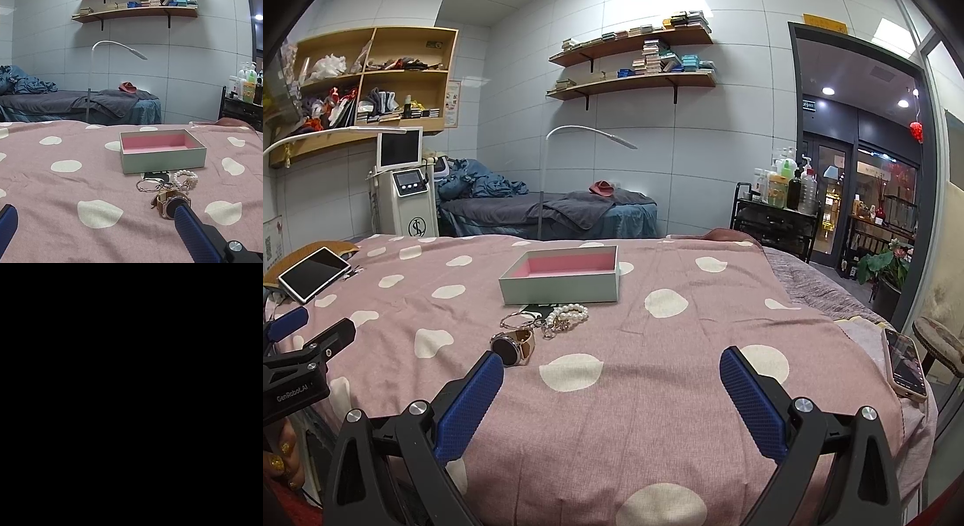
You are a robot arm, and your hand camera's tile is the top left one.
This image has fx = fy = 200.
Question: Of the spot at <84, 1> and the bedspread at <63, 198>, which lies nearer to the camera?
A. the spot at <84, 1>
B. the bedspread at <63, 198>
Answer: B.

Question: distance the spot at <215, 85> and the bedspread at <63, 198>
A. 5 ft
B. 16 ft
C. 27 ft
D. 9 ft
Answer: A.

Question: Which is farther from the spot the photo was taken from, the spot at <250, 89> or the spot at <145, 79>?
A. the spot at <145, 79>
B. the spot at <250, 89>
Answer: A.

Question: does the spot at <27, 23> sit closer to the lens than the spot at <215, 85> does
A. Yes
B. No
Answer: B.

